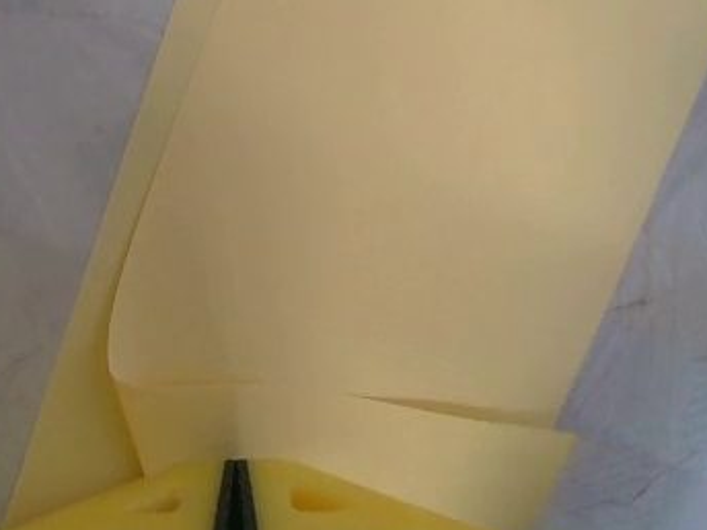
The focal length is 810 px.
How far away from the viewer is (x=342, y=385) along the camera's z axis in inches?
4.17

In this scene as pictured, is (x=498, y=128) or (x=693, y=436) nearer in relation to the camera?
(x=498, y=128)

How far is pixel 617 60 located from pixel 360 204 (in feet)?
0.187

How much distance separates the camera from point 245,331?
0.090 meters

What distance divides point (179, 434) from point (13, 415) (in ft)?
0.069

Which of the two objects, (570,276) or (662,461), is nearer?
(570,276)

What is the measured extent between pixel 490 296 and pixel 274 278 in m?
0.045

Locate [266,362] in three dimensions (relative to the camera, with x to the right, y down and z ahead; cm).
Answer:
(-1.0, 1.1, 9.4)

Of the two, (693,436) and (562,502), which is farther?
(693,436)

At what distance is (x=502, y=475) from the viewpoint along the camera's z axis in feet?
0.475

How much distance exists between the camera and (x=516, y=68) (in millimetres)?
112

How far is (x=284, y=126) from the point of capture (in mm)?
84

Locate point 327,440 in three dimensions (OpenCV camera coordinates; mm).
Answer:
(-4, 23, 108)

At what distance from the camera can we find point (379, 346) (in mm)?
109

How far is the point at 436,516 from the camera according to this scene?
0.256ft

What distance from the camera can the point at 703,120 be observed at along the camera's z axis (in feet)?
0.517

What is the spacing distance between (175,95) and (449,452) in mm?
79

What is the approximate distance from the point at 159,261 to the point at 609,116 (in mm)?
84

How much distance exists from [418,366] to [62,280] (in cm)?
6.0

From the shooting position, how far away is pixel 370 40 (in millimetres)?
89

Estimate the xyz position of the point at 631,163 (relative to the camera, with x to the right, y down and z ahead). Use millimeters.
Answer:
(46, -17, 143)

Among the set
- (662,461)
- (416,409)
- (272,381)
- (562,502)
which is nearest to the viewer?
(272,381)

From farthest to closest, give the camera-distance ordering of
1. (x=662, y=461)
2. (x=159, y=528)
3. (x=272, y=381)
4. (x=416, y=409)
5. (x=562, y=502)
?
(x=662, y=461)
(x=562, y=502)
(x=416, y=409)
(x=272, y=381)
(x=159, y=528)
